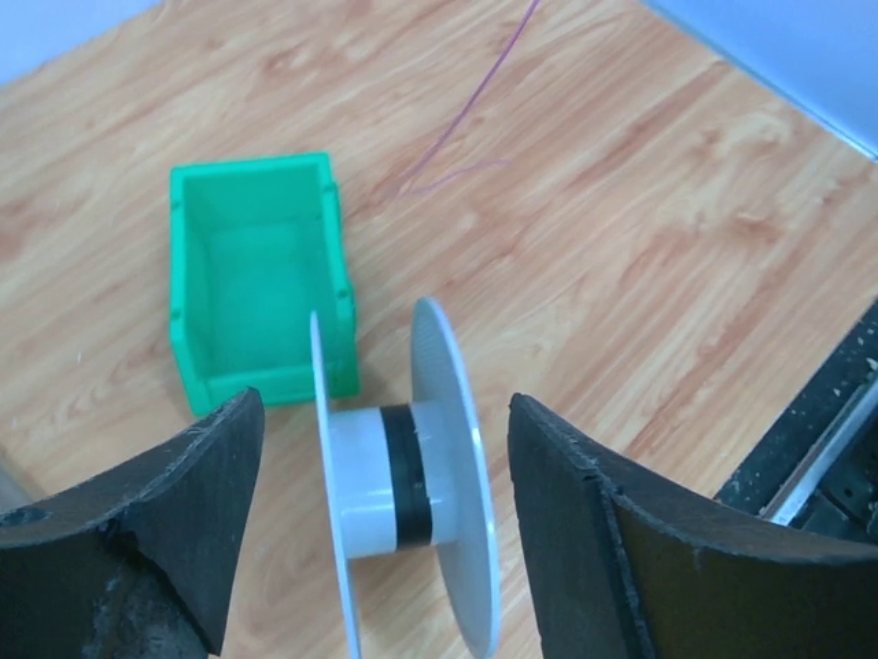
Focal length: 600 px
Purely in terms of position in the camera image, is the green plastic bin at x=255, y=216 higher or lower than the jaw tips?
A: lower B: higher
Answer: B
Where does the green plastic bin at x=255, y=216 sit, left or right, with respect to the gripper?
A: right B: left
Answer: B
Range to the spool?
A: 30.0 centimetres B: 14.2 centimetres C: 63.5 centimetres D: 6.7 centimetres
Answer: A
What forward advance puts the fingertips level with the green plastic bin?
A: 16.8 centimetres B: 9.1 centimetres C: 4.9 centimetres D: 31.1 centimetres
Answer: D
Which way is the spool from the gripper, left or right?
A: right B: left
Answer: A
